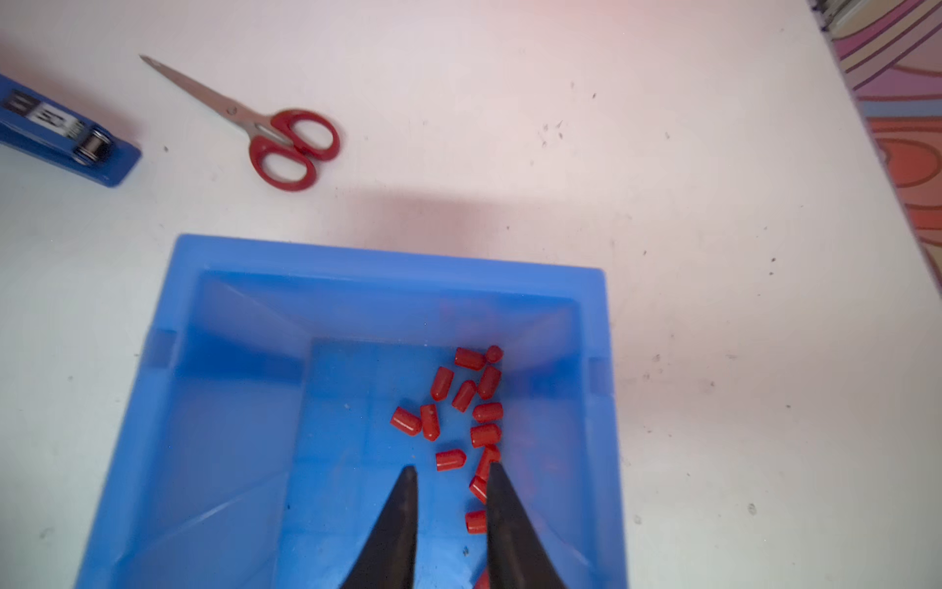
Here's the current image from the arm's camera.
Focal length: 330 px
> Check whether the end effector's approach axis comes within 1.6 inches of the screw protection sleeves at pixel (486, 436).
no
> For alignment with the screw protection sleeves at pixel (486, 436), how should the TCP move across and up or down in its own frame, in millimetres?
18 millimetres to the right, 76 millimetres down
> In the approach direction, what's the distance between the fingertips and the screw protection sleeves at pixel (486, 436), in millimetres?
83 millimetres
